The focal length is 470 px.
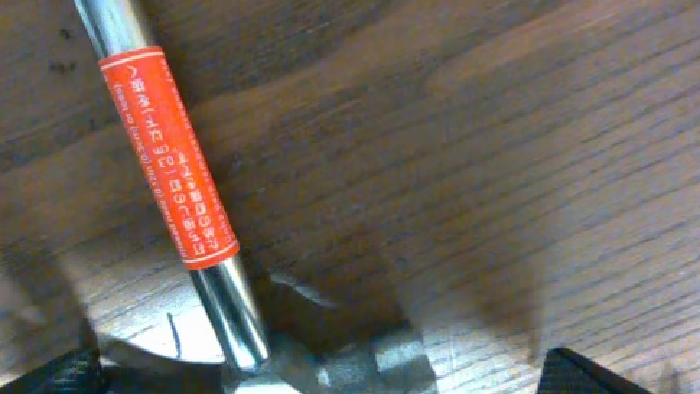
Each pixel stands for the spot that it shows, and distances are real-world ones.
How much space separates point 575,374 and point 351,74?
67mm

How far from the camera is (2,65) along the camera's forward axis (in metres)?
0.076

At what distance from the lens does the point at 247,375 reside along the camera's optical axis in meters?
0.087

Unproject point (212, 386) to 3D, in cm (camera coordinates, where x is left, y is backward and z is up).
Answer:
(2.9, -9.6, -4.0)

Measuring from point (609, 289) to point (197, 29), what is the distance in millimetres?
96

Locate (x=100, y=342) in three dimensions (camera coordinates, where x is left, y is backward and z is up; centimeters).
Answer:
(5.1, -9.1, -3.0)

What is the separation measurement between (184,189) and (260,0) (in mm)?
34

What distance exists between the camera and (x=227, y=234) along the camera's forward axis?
8.1cm

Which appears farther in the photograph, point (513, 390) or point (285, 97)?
point (513, 390)

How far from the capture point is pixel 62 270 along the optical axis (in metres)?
0.086

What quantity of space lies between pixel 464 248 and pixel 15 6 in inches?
3.57

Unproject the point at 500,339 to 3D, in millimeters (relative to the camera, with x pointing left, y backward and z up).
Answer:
(-32, -101, -31)

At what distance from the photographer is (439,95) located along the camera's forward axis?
86mm

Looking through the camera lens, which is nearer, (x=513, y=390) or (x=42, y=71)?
(x=42, y=71)

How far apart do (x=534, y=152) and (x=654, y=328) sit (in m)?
0.050

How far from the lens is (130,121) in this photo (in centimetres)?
7.2

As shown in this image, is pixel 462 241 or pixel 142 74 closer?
pixel 142 74

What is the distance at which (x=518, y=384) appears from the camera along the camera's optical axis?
105mm

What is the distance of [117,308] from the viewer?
90mm

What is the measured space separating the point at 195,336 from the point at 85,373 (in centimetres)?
2.1

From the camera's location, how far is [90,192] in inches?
3.28
